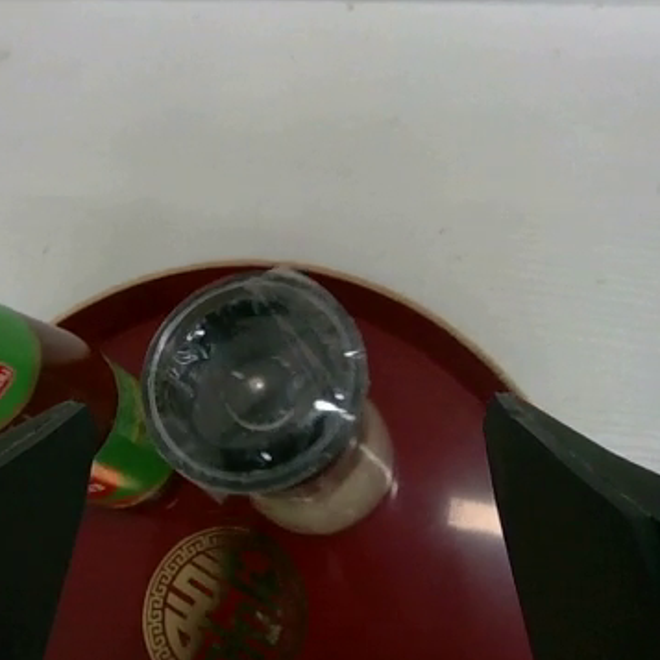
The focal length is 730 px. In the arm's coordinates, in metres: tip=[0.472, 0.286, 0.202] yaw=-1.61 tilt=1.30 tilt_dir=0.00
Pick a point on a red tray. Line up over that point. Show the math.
Red tray: at (217, 633)
Spot straight below the gripper: (320, 461)
Error right in the image ≈ -0.066 m
Error up in the image ≈ -0.038 m
Image right, in the arm's axes = (cos(yaw), sin(yaw)) = (cos(-1.61), sin(-1.61)) = (-0.039, -0.999)
Image up, in the arm's axes = (-sin(yaw), cos(yaw)) = (0.999, -0.039)
Move = error right * image right + error up * image up = -0.066 * (-0.039, -0.999) + (-0.038) * (0.999, -0.039) = (-0.035, 0.067) m
Goal = tip + move = (0.472, 0.286) + (-0.035, 0.067) = (0.437, 0.353) m
Length of the move = sqrt((-0.035)^2 + 0.067^2) = 0.076 m
Lined up to begin with (within 0.02 m)? 0.076 >= 0.02, so no
